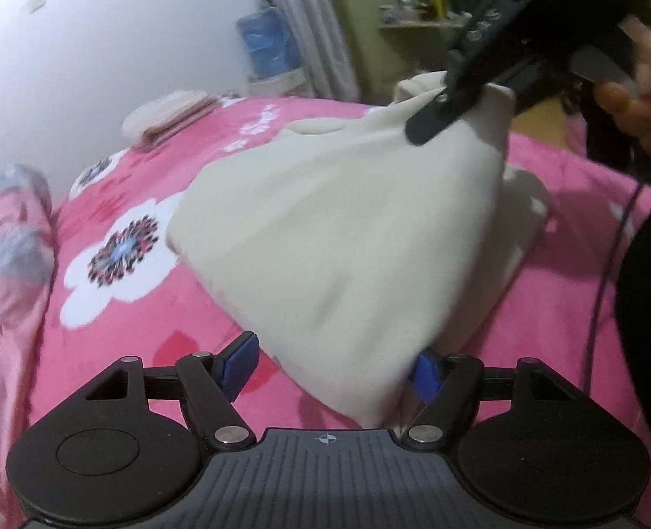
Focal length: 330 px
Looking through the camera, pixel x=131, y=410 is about 6 cm away.
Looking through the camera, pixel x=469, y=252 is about 15 cm away.
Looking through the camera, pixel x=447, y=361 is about 10 cm away.
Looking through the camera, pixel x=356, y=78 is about 161 cm away.
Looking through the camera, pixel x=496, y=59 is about 12 cm away.
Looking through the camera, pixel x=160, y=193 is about 47 cm away.
